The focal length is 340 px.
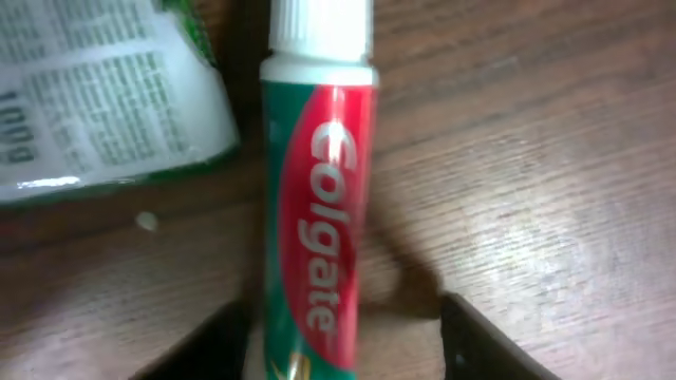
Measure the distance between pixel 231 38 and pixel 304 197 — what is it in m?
0.040

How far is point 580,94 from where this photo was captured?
0.083m

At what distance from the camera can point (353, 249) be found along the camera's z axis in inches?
2.92

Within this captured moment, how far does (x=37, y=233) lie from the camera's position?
88mm

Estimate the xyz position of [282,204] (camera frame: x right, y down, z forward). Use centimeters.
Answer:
(-1.1, 0.3, 7.0)

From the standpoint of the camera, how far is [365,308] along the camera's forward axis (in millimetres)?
99

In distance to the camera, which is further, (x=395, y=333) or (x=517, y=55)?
(x=395, y=333)

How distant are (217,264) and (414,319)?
5.9 centimetres

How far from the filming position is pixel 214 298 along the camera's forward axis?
0.313 ft

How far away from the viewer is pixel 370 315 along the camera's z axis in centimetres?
9.9

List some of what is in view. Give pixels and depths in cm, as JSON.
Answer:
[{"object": "toothpaste tube", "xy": [318, 212], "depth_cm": 6.8}]

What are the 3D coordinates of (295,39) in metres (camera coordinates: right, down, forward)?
(-0.007, -0.027, 0.061)

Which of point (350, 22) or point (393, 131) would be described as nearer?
point (350, 22)

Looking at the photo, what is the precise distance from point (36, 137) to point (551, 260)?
0.392 feet

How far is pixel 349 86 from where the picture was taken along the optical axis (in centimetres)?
6.3

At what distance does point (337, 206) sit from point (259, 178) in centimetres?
2.7

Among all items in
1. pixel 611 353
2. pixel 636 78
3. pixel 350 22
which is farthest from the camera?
pixel 611 353

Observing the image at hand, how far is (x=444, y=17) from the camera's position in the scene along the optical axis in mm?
77
